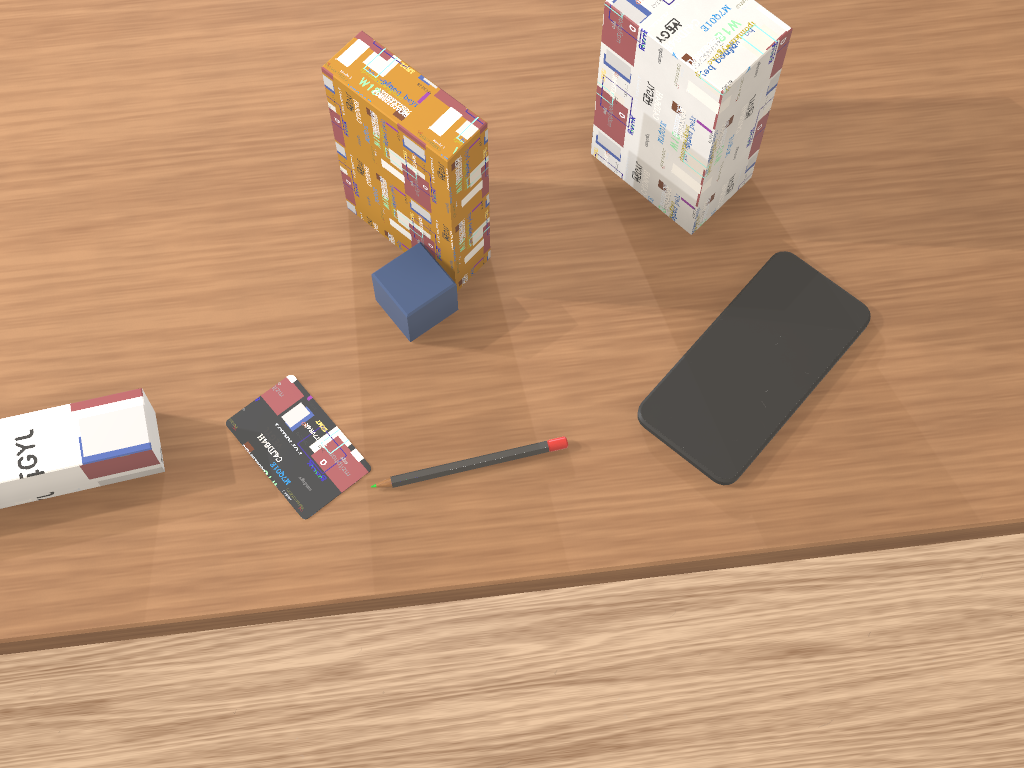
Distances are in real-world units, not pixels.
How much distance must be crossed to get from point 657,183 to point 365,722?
874mm

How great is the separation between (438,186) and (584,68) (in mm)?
235

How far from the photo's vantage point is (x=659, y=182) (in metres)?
1.01

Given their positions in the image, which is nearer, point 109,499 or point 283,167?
point 109,499

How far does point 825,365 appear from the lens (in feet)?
3.24

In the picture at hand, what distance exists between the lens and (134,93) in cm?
107.9

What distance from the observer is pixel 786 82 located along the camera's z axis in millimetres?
1084

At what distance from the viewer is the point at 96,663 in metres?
1.71

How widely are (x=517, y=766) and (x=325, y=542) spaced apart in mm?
793

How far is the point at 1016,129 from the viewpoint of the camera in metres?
1.07

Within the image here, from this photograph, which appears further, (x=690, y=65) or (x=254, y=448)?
(x=254, y=448)

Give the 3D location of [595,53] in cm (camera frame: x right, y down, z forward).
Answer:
(6.0, -23.6, 109.4)

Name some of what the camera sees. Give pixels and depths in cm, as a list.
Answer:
- box (686, 98): 91.5 cm

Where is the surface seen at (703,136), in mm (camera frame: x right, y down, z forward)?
(116, -150, 931)

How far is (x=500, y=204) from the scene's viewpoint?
41.09 inches

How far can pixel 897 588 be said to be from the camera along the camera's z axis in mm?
1745

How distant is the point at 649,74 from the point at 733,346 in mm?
186

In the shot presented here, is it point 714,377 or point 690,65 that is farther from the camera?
point 714,377
